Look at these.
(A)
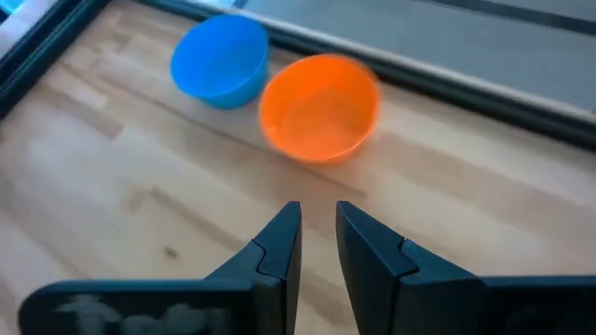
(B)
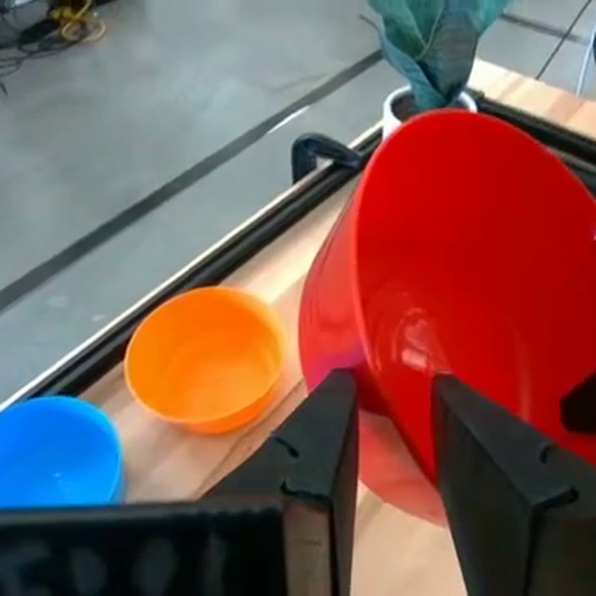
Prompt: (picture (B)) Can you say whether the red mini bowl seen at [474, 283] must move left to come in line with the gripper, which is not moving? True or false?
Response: True.

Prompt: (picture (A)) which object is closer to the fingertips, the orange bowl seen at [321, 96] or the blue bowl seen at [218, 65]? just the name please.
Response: The orange bowl.

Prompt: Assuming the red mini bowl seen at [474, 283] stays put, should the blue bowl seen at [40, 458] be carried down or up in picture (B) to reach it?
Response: Up.

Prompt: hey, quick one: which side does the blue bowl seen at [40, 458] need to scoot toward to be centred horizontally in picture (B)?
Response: Right.

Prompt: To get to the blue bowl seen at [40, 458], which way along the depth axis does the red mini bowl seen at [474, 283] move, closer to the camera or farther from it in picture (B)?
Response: Farther.

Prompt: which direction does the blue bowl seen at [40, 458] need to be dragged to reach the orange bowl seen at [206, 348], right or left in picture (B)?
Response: Right.

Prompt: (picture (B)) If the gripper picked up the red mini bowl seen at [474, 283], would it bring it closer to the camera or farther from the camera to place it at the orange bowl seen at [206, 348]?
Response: Farther.

